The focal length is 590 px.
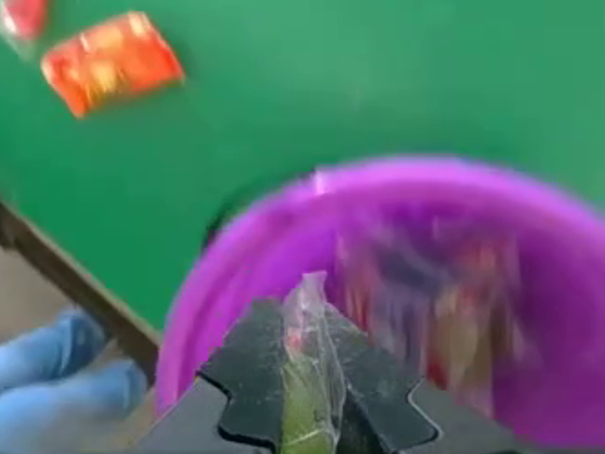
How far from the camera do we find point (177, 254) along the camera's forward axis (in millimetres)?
339

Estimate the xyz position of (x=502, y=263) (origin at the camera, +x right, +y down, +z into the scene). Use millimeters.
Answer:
(91, 17, 284)

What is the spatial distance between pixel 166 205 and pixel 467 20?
0.595ft

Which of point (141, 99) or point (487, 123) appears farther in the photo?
point (141, 99)

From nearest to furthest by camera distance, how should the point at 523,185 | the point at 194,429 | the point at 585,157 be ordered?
the point at 194,429 → the point at 523,185 → the point at 585,157

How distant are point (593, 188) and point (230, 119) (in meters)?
0.177

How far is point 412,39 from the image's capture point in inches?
11.25

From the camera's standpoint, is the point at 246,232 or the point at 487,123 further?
the point at 487,123

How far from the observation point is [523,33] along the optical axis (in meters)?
0.274

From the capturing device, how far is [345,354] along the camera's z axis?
0.082 m

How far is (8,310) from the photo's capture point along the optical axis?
1.454 metres

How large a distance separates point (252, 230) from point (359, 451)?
0.116 meters

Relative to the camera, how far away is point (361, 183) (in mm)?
167

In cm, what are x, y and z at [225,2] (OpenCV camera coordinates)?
(-4.0, -11.5, 30.4)

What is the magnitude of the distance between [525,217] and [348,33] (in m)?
0.162

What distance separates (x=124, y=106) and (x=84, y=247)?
0.296 feet

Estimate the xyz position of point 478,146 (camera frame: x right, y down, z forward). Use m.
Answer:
(0.082, -0.038, 0.289)

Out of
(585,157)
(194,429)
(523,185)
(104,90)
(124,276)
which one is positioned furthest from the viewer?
(124,276)

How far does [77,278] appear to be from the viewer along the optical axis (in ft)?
1.182

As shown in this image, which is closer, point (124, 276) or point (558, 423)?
point (558, 423)

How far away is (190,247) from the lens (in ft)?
1.101

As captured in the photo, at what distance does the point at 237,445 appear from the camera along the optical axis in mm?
59

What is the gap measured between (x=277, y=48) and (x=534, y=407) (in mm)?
214
